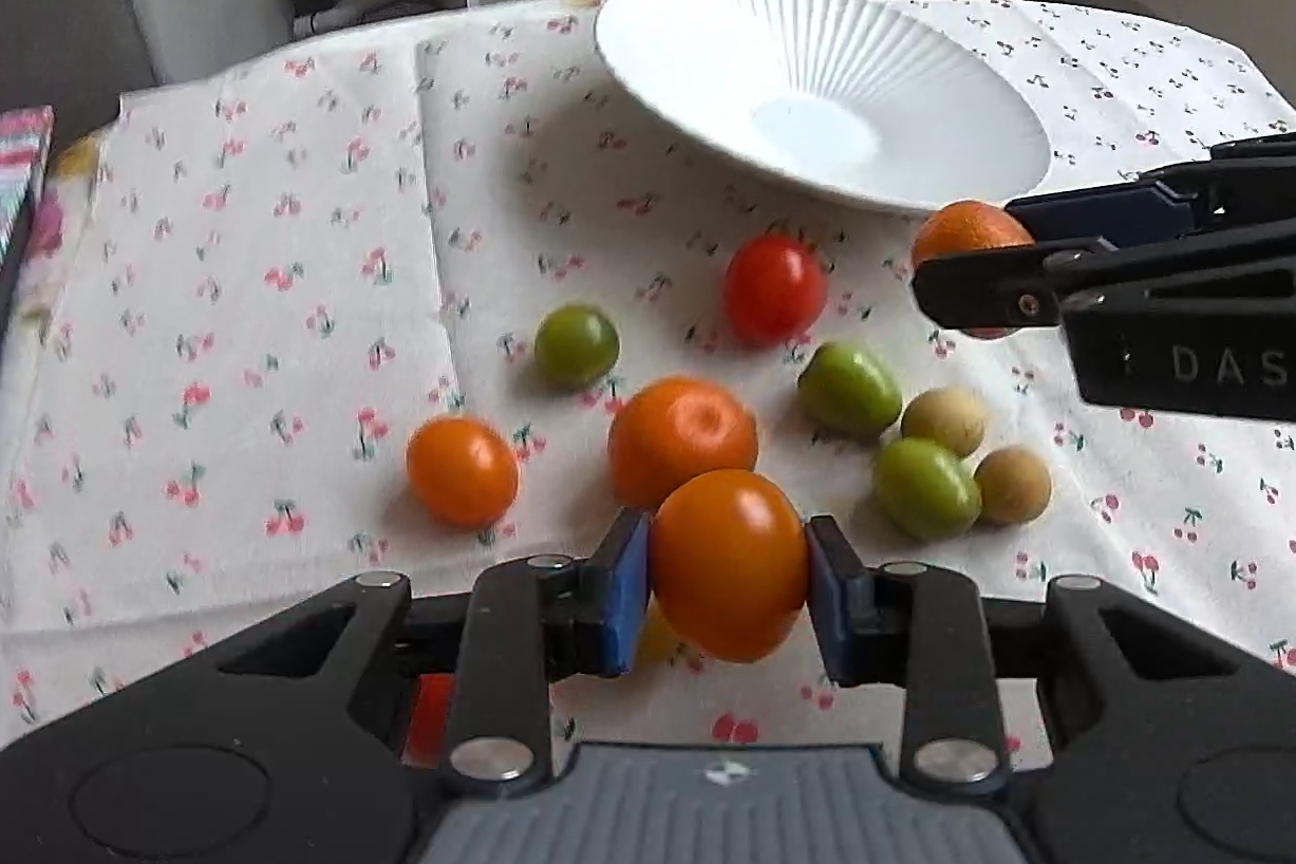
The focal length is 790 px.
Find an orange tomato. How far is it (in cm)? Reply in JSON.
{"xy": [729, 553], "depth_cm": 13.3}
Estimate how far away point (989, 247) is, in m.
0.184
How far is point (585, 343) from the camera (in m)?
0.248
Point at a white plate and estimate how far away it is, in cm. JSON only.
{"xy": [800, 77], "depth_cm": 37.6}
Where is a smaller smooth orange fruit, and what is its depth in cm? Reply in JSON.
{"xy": [465, 477], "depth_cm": 21.0}
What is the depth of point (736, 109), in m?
0.348
